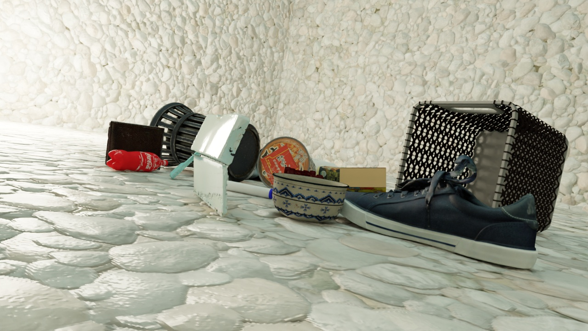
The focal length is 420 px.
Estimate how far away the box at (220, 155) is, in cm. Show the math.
Endpoints: (242, 114), (217, 213)
Physical size ≈ 14.7 cm
Apparent size = √((242 − 217)² + (213 − 114)²) = 102 px
Depth = focal length × physical size / apparent size = 420 × 14.7 / 102 = 60.5 cm
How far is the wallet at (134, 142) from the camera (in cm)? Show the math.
Endpoints: (106, 144), (162, 144)
Physical size ≈ 12.3 cm
Apparent size = 162 − 106 = 56 px
Depth = focal length × physical size / apparent size = 420 × 12.3 / 56 = 92.2 cm
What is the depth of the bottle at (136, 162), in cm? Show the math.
Endpoints: (109, 159), (167, 164)
Physical size ≈ 12.3 cm
Apparent size = √((167 − 109)² + (164 − 159)²) = 58 px
Depth = focal length × physical size / apparent size = 420 × 12.3 / 58 = 89.1 cm
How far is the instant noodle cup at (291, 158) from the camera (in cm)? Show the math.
Endpoints: (258, 170), (307, 151)
Physical size ≈ 12.4 cm
Apparent size = √((307 − 258)² + (170 − 151)²) = 53 px
Depth = focal length × physical size / apparent size = 420 × 12.4 / 53 = 98.3 cm
